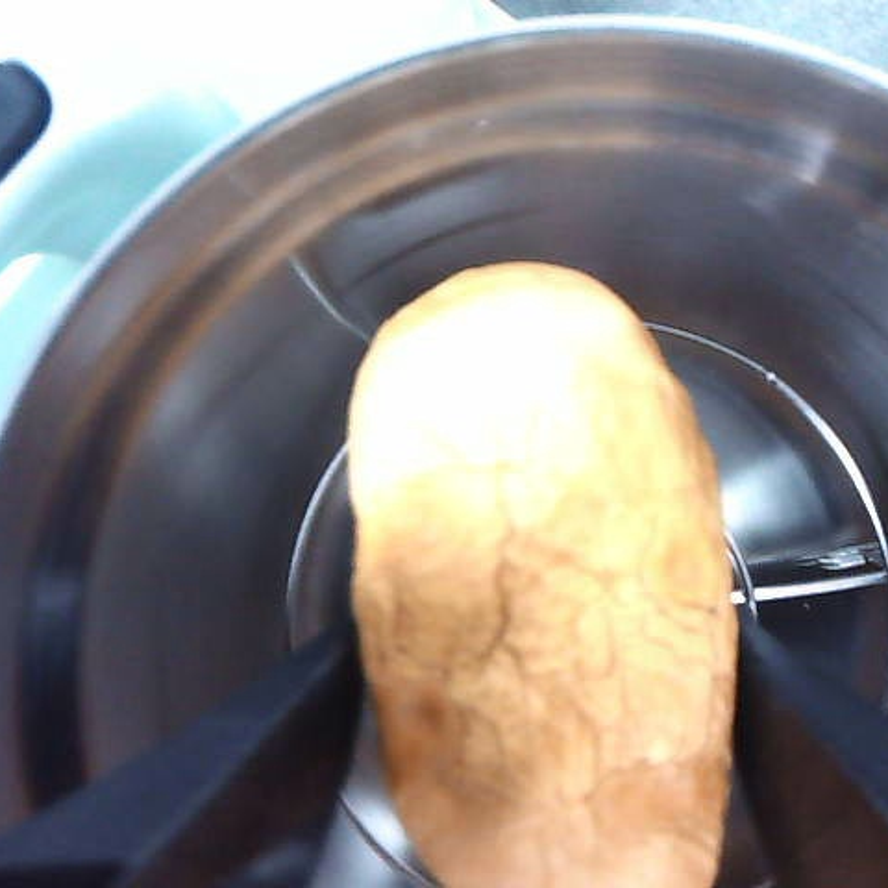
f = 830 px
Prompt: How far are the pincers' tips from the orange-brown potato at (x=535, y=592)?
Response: 1.2 inches

